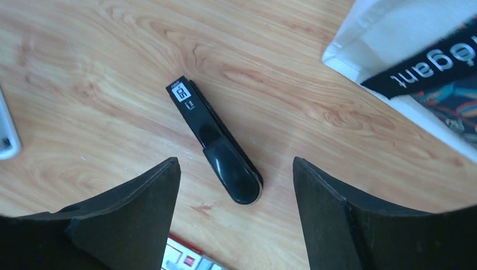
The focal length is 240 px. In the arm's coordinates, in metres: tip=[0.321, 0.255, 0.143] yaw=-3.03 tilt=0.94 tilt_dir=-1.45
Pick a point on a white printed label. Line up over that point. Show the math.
White printed label: pixel (179, 90)
Where the gripper would land: (231, 158)
Offset right in the image: about -0.054 m
Offset up in the image: about 0.068 m
Image right, in the arm's axes = (cos(yaw), sin(yaw)) = (cos(-3.03), sin(-3.03)) = (-0.994, -0.111)
Image up, in the arm's axes = (-sin(yaw), cos(yaw)) = (0.111, -0.994)
Move = offset right * image right + offset up * image up = -0.054 * (-0.994, -0.111) + 0.068 * (0.111, -0.994) = (0.061, -0.062) m
Target = tip + move = (0.321, 0.255) + (0.061, -0.062) = (0.382, 0.193) m
Distance to move = sqrt(0.061^2 + (-0.062)^2) = 0.087 m
Lined up before the move (within 0.02 m)? 0.087 >= 0.02, so no
